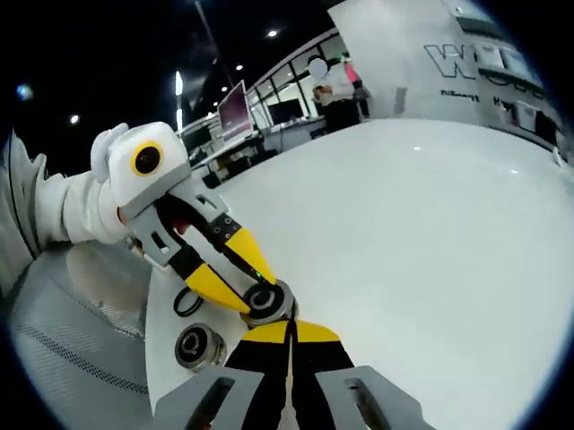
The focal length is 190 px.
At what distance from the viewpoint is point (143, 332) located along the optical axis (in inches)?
6.36

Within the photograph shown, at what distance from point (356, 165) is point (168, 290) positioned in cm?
38.3

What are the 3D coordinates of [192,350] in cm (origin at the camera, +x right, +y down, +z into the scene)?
(-6.9, 8.7, 10.2)

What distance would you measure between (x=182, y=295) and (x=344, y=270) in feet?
0.597

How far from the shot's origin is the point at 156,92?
2.321 m

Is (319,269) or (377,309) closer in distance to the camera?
(377,309)

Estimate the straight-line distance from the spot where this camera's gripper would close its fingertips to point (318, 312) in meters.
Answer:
0.017

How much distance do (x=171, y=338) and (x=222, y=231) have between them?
127 mm

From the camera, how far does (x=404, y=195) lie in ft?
0.667

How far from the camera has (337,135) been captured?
68.9cm

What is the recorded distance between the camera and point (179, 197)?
0.437 feet

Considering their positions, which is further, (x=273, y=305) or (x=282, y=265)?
(x=282, y=265)

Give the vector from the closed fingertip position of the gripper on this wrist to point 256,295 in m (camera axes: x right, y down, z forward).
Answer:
(-0.028, -0.013, 0.005)

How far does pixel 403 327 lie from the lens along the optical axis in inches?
3.59

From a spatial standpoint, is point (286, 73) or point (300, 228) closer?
point (300, 228)

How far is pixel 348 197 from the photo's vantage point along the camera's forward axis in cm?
24.5

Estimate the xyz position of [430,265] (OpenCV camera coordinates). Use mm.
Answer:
(112, 29, 117)

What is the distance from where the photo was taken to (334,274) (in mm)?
150

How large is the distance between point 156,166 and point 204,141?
12.627ft

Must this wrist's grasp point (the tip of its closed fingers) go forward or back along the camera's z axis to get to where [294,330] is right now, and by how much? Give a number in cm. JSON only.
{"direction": "back", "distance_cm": 3.1}

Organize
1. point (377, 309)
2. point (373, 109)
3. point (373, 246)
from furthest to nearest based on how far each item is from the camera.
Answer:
1. point (373, 109)
2. point (373, 246)
3. point (377, 309)

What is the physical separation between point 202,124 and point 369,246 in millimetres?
6163

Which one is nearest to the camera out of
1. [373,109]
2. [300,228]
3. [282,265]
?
[282,265]

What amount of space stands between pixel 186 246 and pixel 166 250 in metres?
0.018

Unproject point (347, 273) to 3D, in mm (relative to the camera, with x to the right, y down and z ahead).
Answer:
(47, 36, 146)

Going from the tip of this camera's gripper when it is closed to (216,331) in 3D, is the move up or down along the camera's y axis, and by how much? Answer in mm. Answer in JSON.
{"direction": "down", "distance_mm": 26}

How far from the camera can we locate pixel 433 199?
0.177 meters
